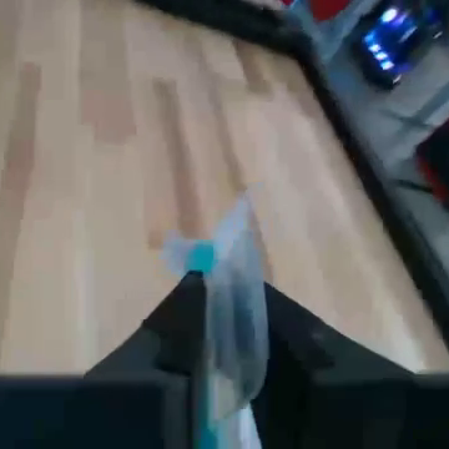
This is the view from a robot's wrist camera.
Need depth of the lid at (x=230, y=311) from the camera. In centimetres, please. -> The depth is 8.6 cm.
